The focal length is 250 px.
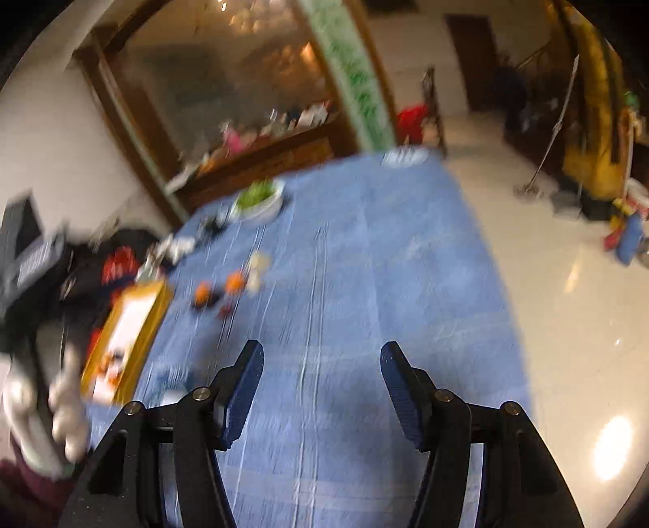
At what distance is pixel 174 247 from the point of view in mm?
617

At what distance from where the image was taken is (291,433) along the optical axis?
0.758 ft

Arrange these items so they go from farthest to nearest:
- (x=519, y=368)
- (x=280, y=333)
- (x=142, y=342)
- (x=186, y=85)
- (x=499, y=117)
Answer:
(x=499, y=117)
(x=186, y=85)
(x=142, y=342)
(x=280, y=333)
(x=519, y=368)

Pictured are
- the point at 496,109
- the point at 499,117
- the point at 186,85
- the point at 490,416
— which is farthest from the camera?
the point at 496,109

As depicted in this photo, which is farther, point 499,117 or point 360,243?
point 499,117

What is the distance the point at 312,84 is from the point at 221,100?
56.2 centimetres

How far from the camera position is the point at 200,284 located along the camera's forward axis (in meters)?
0.506

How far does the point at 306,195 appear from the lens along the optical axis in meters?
0.612

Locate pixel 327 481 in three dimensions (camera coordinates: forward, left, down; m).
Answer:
(0.184, -0.007, 0.194)

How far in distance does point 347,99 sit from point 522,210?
4.554 ft

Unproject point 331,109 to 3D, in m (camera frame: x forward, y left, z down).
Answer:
(1.014, -0.055, -0.839)

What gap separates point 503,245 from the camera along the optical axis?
3.882 feet

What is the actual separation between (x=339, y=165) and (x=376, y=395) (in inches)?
25.14

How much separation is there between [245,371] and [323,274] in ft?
1.007

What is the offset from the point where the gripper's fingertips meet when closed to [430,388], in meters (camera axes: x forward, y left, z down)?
(-0.052, -0.038, 0.002)

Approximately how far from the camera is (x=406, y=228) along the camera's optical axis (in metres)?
0.388

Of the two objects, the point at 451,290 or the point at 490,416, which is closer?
the point at 490,416

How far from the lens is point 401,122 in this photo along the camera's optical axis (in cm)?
105.1

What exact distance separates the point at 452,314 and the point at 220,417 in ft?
0.872

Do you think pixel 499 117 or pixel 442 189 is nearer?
pixel 442 189

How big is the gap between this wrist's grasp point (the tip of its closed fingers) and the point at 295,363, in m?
0.180

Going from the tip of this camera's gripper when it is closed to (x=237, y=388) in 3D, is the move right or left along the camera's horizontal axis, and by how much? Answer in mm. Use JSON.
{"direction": "left", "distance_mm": 30}

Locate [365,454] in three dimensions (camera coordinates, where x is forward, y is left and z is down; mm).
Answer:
(192, -43, 166)

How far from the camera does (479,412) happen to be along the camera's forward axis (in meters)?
0.064

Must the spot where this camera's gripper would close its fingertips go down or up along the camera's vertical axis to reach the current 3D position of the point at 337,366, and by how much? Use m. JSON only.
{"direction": "down", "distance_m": 0.062}

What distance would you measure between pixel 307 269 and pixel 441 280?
213 mm

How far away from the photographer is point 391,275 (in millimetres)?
334
